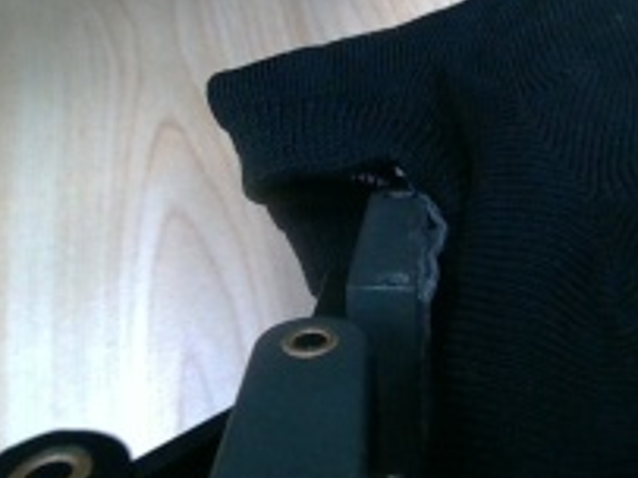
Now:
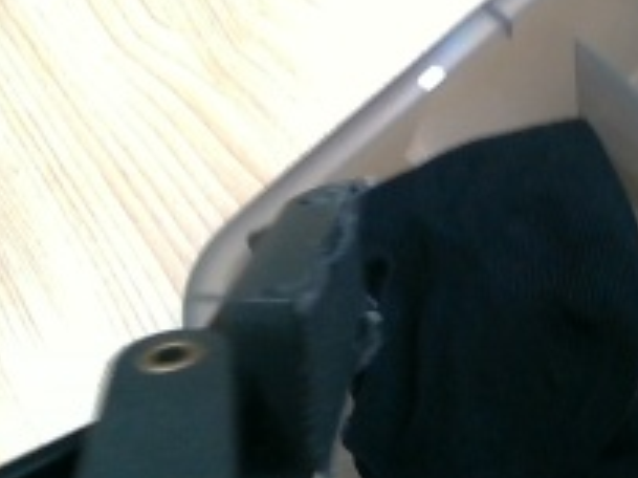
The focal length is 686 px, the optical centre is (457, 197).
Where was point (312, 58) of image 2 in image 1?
out of view
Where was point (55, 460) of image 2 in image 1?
on the gripper
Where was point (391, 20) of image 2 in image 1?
out of view
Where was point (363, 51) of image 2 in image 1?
out of view
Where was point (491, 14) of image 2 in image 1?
out of view
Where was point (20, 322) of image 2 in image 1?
out of view
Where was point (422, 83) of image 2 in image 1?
out of view
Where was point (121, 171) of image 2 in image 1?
out of view
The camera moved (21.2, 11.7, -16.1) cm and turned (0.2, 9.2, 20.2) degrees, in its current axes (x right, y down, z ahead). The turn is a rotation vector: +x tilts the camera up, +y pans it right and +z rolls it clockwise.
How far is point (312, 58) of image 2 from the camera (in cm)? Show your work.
Match in image 1: out of view, so can't triangulate
Depth ≈ 26.8 cm
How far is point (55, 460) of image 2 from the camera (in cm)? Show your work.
Match in image 1: it moves with the camera, so can't triangulate
Depth ≈ 6.4 cm
